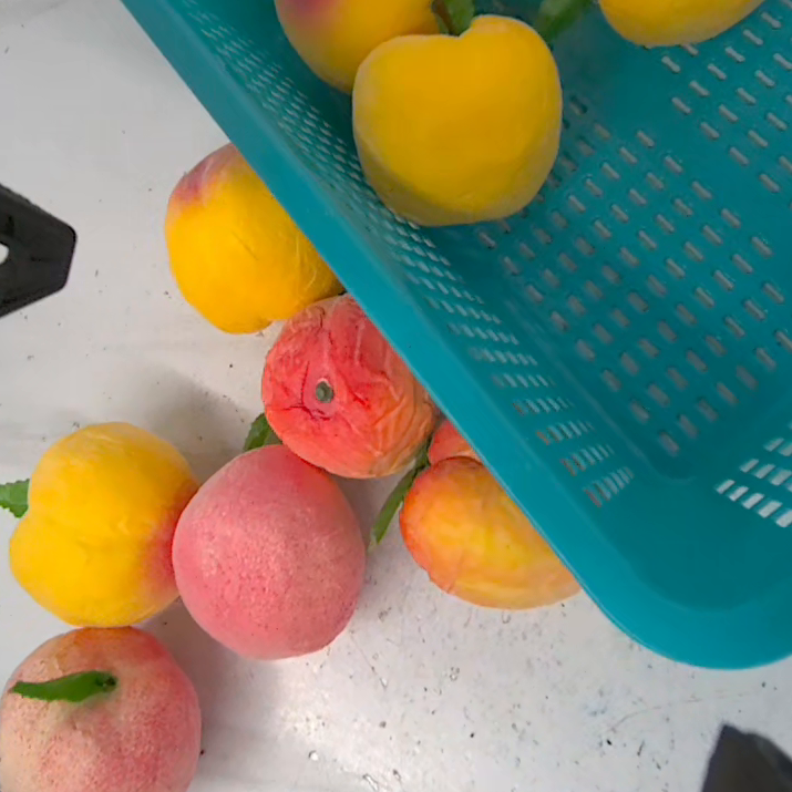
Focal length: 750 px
From the image, the width of the pink peach at pixel 269,549 is estimated at 7 cm.
In camera coordinates, the pink peach at pixel 269,549 has a depth of 27 cm.
